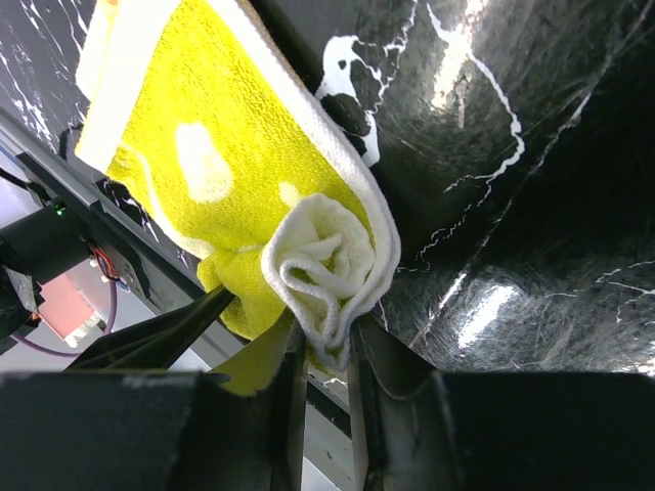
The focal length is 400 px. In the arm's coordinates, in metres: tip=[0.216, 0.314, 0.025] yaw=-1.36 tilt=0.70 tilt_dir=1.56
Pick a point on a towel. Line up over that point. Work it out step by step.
Towel: pixel (203, 122)
Spot straight below the gripper: (355, 275)
Error right in the image ≈ -0.057 m
Error up in the image ≈ 0.054 m
Image right, in the arm's axes = (cos(yaw), sin(yaw)) = (cos(-1.36), sin(-1.36)) = (0.209, -0.978)
Image up, in the arm's axes = (-sin(yaw), cos(yaw)) = (0.978, 0.209)
Move = error right × image right + error up × image up = -0.057 × (0.209, -0.978) + 0.054 × (0.978, 0.209) = (0.041, 0.067) m
Goal = tip + move = (0.216, 0.314) + (0.041, 0.067) = (0.257, 0.381) m
Length of the move = √(0.041² + 0.067²) = 0.079 m
Lined up before the move (within 0.02 m)? 0.079 ≥ 0.02, so no
